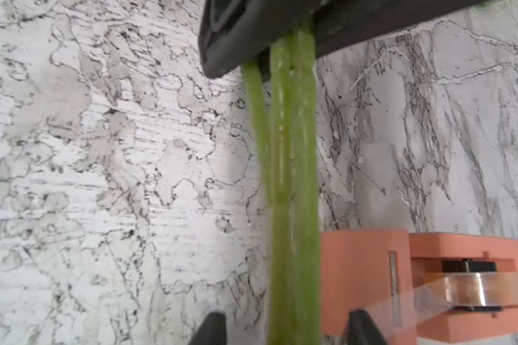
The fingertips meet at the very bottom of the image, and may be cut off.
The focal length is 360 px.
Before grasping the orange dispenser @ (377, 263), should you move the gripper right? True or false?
true
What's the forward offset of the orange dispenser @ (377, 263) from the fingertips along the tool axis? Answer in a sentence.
Looking down the gripper's axis, the fingertips are behind the orange dispenser @ (377, 263) by 5.2 centimetres.
